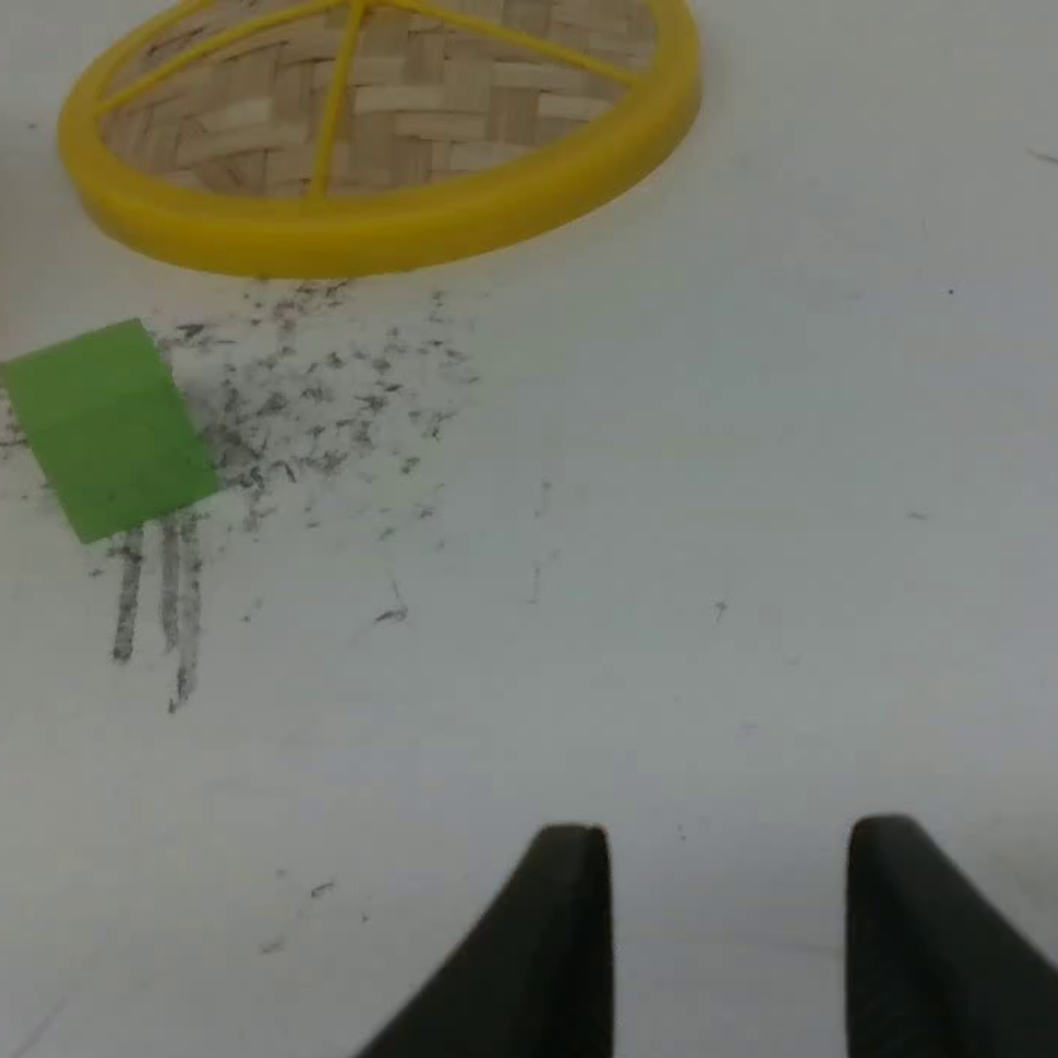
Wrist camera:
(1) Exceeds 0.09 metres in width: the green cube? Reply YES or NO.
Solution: NO
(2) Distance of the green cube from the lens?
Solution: 0.315 metres
